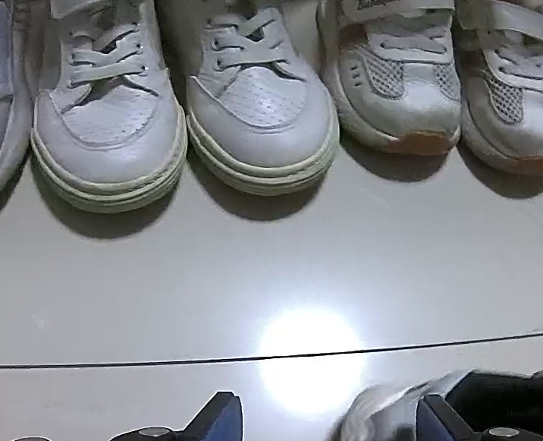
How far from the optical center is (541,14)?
295 millimetres

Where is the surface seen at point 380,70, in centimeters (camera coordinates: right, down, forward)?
(5.7, -8.2, 29.5)

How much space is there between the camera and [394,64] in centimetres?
29.3

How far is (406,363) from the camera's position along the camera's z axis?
0.842ft

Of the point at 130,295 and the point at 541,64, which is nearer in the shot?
the point at 130,295

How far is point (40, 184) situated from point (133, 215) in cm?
5.6

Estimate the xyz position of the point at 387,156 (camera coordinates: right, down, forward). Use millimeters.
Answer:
(66, -37, 319)

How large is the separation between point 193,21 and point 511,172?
20.6cm

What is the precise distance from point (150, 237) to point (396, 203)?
131mm

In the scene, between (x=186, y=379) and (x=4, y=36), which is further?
(x=4, y=36)

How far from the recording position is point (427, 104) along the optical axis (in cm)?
28.7

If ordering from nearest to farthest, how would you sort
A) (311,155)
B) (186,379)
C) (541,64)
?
(186,379) → (311,155) → (541,64)

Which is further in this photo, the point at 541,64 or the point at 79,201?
the point at 541,64

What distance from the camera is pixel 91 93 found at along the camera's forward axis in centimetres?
27.4

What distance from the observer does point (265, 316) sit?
262 millimetres

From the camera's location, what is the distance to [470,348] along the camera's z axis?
0.865 ft

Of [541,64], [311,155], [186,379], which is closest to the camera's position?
[186,379]

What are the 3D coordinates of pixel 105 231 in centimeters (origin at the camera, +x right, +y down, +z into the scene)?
(-8.4, 0.4, 27.6)

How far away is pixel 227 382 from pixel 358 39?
0.199 meters

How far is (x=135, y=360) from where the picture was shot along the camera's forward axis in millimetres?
244

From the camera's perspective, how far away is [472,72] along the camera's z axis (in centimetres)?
31.4

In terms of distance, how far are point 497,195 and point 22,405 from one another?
10.96 inches

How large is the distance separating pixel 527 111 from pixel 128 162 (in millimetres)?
217
